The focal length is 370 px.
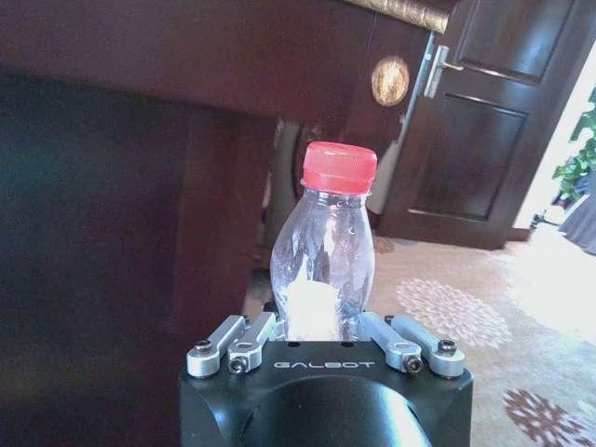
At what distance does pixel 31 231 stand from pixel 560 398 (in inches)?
56.65

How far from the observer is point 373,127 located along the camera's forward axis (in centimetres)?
38.7

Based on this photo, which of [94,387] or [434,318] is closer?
[94,387]

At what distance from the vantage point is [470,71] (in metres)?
1.80

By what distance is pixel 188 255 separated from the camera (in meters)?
0.82

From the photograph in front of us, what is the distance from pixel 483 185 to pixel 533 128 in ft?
1.28

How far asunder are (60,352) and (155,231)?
31.4 centimetres

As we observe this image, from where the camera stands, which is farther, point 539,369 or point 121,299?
point 539,369

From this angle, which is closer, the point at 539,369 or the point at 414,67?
the point at 414,67

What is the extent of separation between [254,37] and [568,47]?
2231 mm

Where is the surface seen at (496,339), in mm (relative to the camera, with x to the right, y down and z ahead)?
(735, 414, 1305)

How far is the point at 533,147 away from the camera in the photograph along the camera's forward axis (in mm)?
2031

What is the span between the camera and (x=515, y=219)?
7.245 ft

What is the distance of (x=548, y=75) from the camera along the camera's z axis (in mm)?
1881

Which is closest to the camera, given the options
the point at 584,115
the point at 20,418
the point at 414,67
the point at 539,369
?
the point at 414,67

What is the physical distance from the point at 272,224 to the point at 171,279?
0.47 metres

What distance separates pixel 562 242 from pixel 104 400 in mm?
3202

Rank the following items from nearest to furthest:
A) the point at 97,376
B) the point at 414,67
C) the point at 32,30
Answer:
1. the point at 32,30
2. the point at 414,67
3. the point at 97,376

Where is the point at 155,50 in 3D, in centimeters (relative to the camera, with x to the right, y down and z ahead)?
(-11.1, -14.0, 28.9)

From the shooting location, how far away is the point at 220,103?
326 millimetres

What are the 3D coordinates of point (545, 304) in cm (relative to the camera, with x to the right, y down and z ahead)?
(116.1, 36.9, 166.1)

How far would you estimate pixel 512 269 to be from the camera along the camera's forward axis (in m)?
2.00

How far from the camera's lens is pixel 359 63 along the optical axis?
1.154 ft
